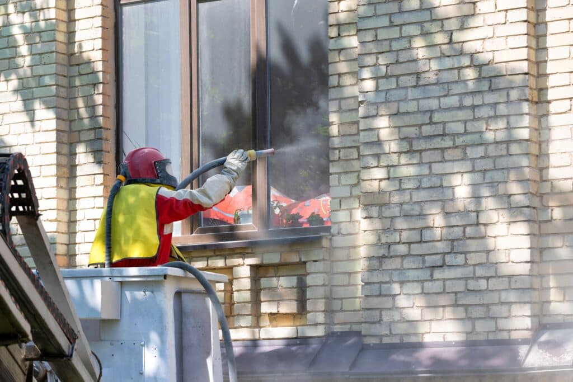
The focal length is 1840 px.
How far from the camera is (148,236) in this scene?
1100 cm

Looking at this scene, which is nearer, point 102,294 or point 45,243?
point 45,243

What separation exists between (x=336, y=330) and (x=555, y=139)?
2.34 metres

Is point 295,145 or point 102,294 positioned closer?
point 102,294

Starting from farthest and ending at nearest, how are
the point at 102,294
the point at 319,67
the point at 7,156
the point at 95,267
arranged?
the point at 319,67
the point at 95,267
the point at 102,294
the point at 7,156

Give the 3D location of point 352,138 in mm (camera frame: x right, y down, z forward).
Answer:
(481, -378, 13383)

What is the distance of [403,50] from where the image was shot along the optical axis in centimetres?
1279

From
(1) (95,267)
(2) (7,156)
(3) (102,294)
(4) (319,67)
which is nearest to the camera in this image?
(2) (7,156)

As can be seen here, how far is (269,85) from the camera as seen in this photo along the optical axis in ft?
47.3

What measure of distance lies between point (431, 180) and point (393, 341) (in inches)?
44.3

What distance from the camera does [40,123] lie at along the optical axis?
15.4 m

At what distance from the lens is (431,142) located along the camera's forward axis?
41.0 ft

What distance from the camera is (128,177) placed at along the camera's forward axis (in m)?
11.6

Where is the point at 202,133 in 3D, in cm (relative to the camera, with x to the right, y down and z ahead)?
(-68, -47, 1501)

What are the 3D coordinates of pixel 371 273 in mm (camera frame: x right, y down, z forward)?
(587, 566, 12683)

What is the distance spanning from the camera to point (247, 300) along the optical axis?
13.9 metres

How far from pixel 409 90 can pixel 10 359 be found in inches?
242

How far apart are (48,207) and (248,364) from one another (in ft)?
8.58

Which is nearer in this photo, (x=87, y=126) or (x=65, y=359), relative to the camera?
(x=65, y=359)

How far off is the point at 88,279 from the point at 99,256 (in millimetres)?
1544

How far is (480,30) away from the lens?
40.2ft

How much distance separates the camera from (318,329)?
13.3 meters

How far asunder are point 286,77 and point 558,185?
3008 millimetres
